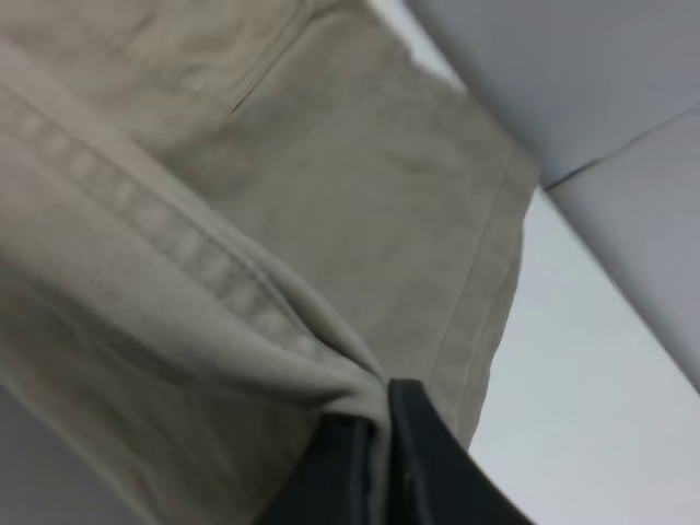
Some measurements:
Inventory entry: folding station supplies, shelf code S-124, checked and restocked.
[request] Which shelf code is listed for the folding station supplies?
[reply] The shelf code listed is S-124.
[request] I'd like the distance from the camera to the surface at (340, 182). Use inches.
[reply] 13.8 in
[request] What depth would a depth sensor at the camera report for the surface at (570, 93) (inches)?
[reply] 16.1 in
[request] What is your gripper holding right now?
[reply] A greyish-brown piece of fabric
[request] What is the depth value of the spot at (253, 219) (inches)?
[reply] 12.4 in
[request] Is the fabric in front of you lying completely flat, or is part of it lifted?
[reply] Part of it is lifted up, while the rest lies on the white surface.
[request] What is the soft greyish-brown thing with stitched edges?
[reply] It is a piece of fabric, possibly a garment or a cloth.
